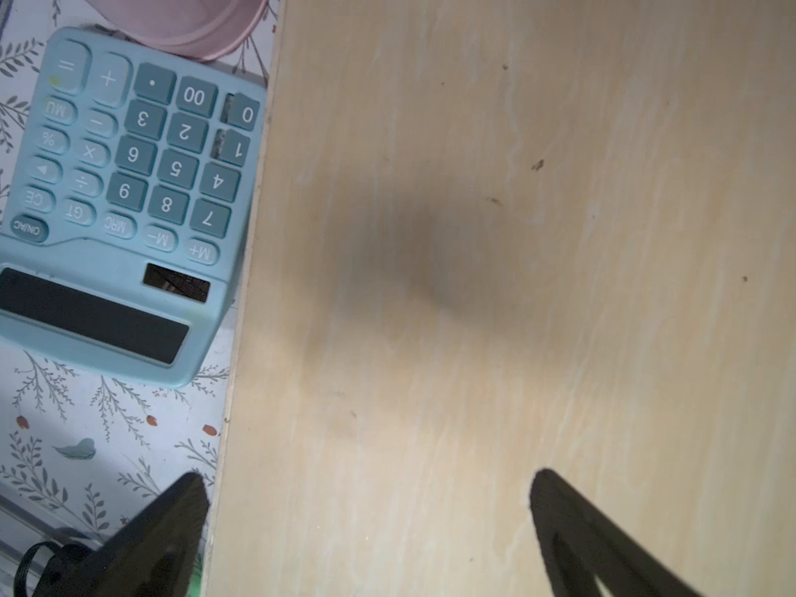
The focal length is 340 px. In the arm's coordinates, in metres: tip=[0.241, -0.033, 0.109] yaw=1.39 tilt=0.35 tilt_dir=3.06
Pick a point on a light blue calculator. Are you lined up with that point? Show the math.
Light blue calculator: pixel (115, 206)
Spot straight below the gripper: (369, 408)
Gap right in the picture ≈ -0.126 m
Gap up in the picture ≈ 0.085 m
Picture right, in the arm's axes = (cos(yaw), sin(yaw)) = (cos(1.39), sin(1.39)) = (0.180, 0.984)
Picture up, in the arm's axes = (-sin(yaw), cos(yaw)) = (-0.984, 0.180)
Move = gap right × picture right + gap up × picture up = -0.126 × (0.180, 0.984) + 0.085 × (-0.984, 0.180) = (-0.106, -0.109) m
New position = tip + move = (0.241, -0.033) + (-0.106, -0.109) = (0.135, -0.142) m
Length of the move = √((-0.106)² + (-0.109)²) = 0.152 m
Lined up (within 0.02 m)? 0.152 ≥ 0.02, so no
